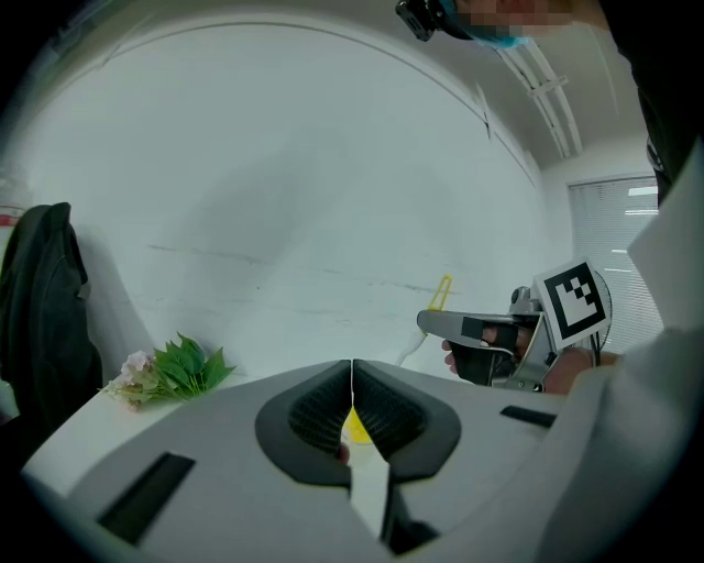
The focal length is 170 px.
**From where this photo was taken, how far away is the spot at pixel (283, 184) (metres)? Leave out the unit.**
0.366

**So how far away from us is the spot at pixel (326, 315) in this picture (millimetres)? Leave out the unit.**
442

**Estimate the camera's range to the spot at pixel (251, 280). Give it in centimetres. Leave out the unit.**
36.9

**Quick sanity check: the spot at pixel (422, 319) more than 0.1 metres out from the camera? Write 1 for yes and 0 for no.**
1

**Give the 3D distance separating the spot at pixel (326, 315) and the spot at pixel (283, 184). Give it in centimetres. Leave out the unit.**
36.1

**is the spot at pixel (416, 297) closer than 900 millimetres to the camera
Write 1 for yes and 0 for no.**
1

